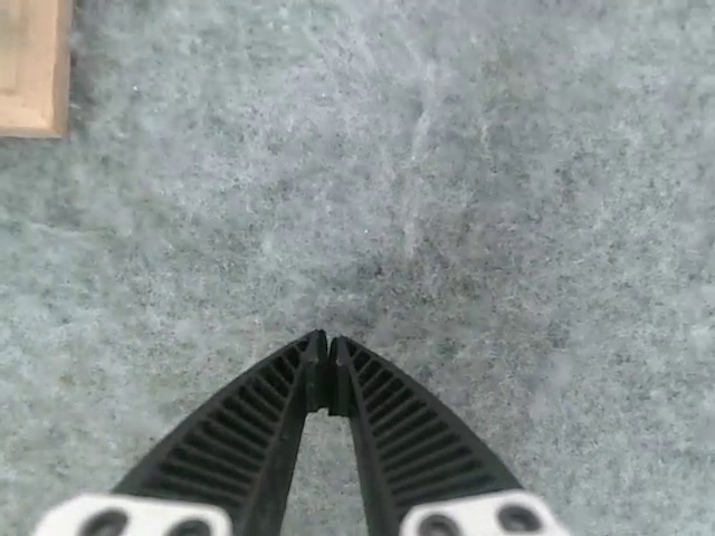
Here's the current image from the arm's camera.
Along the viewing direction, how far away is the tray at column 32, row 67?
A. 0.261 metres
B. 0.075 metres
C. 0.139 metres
C
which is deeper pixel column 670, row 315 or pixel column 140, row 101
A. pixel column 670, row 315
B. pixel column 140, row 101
A
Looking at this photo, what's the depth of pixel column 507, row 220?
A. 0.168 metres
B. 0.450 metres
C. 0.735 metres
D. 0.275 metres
A
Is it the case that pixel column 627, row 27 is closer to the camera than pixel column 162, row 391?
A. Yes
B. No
B
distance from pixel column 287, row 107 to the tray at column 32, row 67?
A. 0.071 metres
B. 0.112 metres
A
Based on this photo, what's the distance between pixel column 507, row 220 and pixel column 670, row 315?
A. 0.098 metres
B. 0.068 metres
B
